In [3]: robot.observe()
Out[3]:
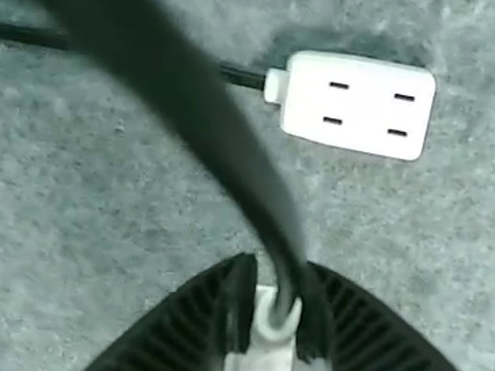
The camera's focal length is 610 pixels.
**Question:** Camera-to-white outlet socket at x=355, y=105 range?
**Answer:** 19.7 cm

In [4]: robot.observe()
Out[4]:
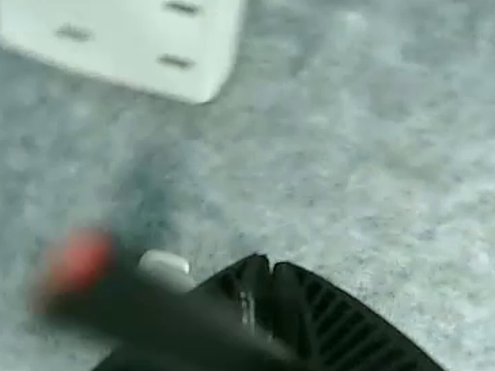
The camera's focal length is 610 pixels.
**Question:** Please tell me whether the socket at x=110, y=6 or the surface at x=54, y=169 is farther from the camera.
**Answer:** the surface at x=54, y=169

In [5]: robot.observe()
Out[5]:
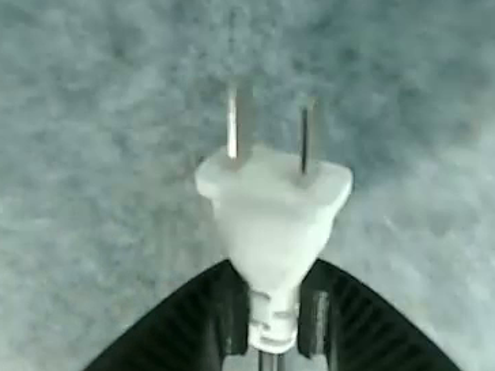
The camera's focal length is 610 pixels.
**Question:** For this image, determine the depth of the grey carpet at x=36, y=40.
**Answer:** 11.8 cm

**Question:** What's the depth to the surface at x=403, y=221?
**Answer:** 12.8 cm

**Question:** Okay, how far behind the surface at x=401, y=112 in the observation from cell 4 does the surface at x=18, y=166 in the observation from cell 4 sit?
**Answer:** 2.6 cm

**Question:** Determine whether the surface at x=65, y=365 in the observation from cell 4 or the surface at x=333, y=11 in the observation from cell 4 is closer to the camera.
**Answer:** the surface at x=333, y=11 in the observation from cell 4

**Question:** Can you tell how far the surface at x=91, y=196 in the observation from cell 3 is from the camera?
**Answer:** 24.1 cm

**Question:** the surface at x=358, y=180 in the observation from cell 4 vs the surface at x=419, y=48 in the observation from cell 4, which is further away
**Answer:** the surface at x=358, y=180 in the observation from cell 4

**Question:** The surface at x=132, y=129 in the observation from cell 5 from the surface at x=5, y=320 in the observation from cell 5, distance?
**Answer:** 5.9 cm

